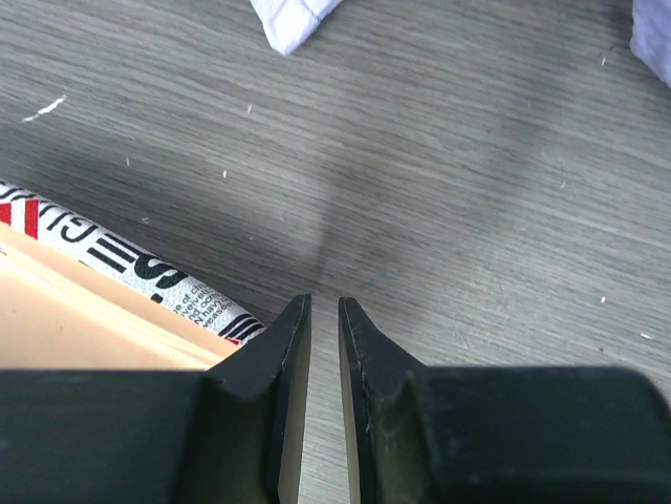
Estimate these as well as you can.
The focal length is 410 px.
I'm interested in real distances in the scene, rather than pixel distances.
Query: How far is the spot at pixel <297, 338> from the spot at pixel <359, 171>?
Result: around 77 millimetres
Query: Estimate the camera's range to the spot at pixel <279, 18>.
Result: around 131 millimetres
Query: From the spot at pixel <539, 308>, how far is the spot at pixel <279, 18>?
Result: around 138 millimetres
